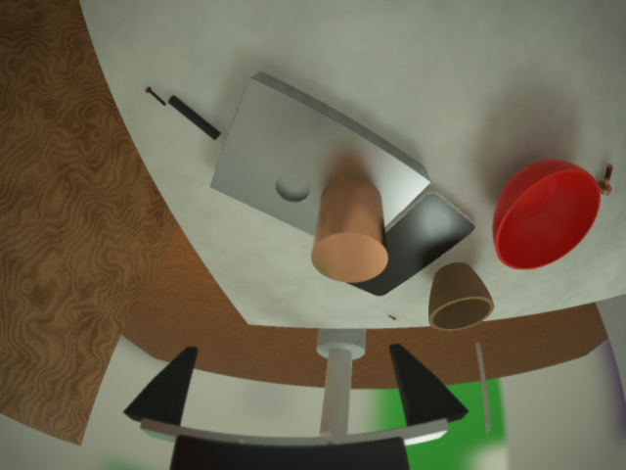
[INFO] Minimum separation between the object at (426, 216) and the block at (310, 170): 0.011m
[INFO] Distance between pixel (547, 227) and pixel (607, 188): 0.093m
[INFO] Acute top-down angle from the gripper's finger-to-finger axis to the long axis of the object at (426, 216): 60°
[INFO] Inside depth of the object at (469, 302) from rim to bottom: 0.055m
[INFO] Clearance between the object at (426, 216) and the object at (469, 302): 0.020m
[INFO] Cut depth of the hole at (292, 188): 0.005m
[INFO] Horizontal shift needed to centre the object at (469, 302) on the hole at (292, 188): 0.226m
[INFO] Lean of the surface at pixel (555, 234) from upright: 27°
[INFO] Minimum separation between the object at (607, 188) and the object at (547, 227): 0.046m
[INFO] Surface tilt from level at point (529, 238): 55°
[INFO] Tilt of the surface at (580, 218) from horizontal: 73°
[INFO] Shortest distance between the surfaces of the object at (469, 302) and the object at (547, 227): 0.042m
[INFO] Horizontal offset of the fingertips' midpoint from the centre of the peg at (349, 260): 0.027m
